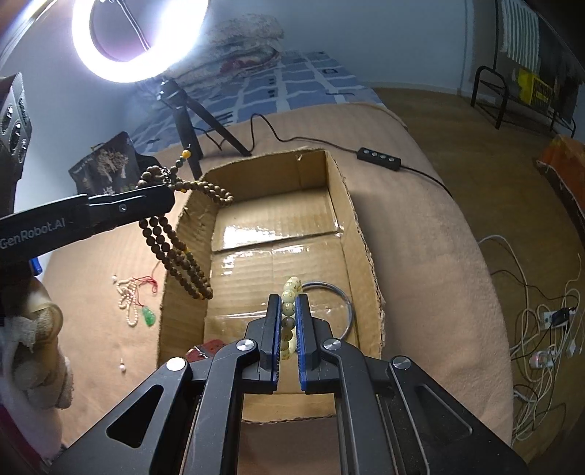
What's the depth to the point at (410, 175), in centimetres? Around 28.6 centimetres
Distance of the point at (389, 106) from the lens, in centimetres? Around 106.9 centimetres
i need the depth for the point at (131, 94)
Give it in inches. Around 29.1 inches
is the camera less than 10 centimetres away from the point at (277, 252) No
